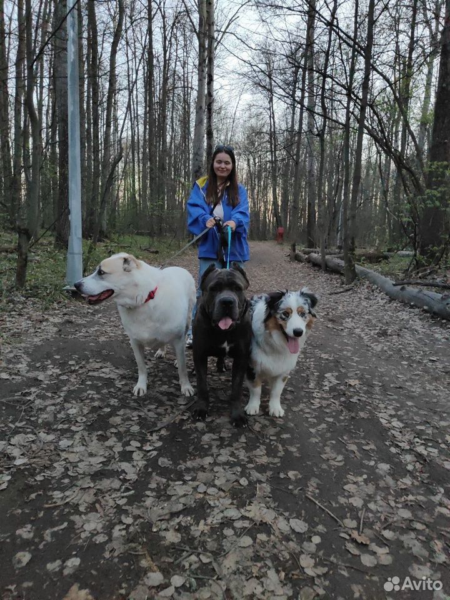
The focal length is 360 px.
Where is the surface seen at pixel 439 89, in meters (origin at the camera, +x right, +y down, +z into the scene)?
(5.50, -5.42, 9.17)

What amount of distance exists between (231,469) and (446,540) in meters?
1.53

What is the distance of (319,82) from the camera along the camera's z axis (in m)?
13.2

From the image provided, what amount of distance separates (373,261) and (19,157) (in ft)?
46.4

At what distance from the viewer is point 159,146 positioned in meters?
21.0

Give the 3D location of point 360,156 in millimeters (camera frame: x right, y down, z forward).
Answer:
(3918, -4135, 10297)

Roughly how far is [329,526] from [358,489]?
49 centimetres

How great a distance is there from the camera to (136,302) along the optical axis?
3.61 meters

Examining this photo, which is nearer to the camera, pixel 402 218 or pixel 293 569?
pixel 293 569

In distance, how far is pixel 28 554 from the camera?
2123mm

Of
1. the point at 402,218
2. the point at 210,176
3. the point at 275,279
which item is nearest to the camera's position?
the point at 210,176

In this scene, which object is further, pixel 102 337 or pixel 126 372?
pixel 102 337

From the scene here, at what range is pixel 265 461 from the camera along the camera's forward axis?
10.0 ft

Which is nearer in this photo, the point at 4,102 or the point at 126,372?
the point at 126,372

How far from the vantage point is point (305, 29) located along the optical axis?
39.9 feet

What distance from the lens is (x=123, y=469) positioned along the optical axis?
2.90 m

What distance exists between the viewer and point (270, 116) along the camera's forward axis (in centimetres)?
2886

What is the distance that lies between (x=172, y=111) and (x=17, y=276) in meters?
21.0

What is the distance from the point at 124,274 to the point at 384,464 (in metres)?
2.94

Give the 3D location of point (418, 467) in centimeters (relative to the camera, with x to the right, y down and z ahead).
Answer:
(164, 142, 303)

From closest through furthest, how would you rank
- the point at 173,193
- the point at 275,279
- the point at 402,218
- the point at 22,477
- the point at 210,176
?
1. the point at 22,477
2. the point at 210,176
3. the point at 402,218
4. the point at 275,279
5. the point at 173,193

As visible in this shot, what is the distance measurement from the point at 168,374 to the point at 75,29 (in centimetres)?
686

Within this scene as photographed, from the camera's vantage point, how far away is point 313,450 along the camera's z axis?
3.25 m
